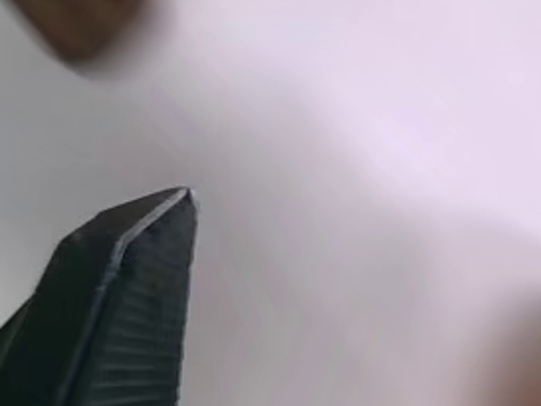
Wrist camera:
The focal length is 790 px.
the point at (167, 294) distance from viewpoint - 9 centimetres
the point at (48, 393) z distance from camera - 6 centimetres
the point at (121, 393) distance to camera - 7 centimetres
